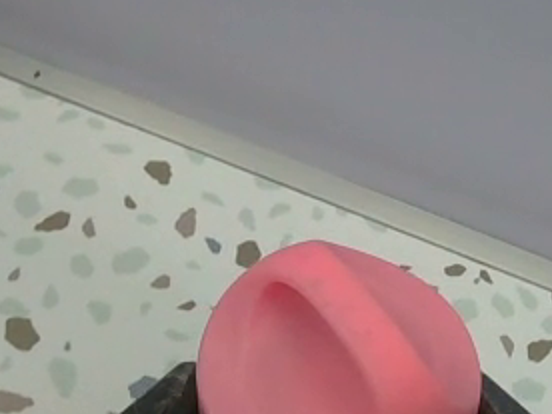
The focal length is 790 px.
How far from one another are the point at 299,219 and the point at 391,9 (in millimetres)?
142

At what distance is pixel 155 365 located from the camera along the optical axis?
16.28 inches

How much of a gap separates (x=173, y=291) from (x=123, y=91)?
0.149m

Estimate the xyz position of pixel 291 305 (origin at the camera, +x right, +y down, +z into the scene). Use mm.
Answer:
(2, 14, 111)

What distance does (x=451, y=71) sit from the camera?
0.402 metres

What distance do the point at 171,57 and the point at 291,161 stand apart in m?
0.095

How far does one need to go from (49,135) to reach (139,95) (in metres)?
0.062

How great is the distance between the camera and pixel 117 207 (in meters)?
0.469

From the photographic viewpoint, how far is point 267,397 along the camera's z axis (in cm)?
10.6

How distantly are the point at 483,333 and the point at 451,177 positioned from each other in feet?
0.306

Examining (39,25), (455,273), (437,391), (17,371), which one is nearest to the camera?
(437,391)

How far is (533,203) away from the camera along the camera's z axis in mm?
451

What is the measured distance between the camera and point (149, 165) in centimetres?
48.9

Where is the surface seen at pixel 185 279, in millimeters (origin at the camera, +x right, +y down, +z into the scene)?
(-50, 41, 445)

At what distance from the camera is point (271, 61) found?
1.469 ft

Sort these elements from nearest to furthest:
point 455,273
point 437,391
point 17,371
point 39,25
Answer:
point 437,391, point 17,371, point 455,273, point 39,25

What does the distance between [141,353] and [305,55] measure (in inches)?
7.14

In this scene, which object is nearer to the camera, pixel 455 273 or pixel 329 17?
pixel 329 17

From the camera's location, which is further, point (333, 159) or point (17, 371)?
point (333, 159)

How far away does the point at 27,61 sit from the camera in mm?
530

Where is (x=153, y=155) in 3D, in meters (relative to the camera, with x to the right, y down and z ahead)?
(-0.074, -0.031, 0.493)

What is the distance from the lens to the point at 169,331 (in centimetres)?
42.5

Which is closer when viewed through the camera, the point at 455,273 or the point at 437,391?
the point at 437,391
